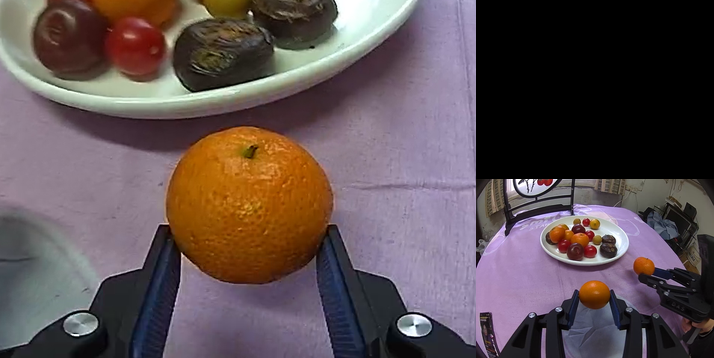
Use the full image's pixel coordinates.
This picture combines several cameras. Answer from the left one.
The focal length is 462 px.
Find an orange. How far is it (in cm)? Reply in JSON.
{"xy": [248, 205], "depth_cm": 10.6}
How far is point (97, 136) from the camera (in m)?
0.209
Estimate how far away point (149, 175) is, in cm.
19.3
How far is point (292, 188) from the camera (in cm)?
10.9
